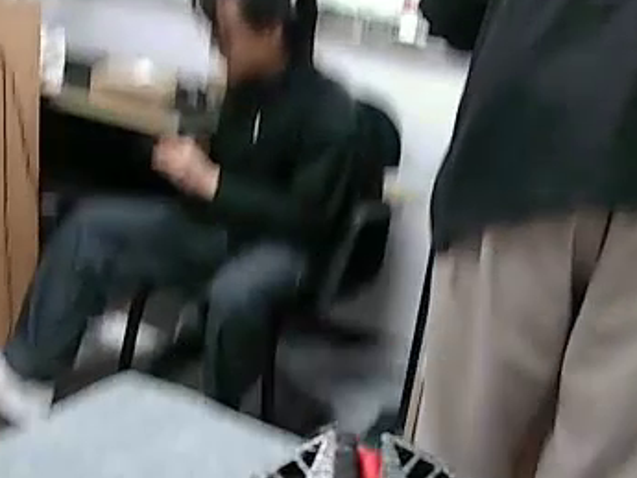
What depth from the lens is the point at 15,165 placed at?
1.81 meters

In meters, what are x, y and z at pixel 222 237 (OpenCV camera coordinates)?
(-0.188, -0.003, 1.686)

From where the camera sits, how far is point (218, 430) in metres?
0.78

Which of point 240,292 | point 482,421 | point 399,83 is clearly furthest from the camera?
point 399,83

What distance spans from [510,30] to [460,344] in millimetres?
325

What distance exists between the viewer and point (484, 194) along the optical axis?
2.593 ft

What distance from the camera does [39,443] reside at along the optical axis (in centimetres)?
74.9

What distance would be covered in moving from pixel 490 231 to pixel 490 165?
68mm

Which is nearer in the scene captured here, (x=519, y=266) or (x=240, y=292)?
(x=519, y=266)

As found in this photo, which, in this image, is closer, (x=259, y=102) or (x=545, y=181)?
(x=545, y=181)

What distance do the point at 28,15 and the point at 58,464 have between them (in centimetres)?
122.0

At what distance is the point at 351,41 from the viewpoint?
191.7 centimetres

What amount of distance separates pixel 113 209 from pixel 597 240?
1145mm

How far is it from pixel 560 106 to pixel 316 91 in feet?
3.17

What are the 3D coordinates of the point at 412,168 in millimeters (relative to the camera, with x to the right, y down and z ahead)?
(217, -162, 1938)

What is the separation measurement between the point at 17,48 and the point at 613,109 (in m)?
1.37

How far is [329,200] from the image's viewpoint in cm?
163.7

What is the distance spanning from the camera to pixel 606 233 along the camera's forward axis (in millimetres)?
748

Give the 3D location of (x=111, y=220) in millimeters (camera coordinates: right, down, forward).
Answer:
(-398, -33, 1682)

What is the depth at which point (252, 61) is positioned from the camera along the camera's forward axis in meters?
1.61

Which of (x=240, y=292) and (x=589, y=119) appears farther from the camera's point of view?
(x=240, y=292)

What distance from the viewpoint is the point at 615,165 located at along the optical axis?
26.83 inches

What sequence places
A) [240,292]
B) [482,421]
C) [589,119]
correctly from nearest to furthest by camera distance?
[589,119]
[482,421]
[240,292]
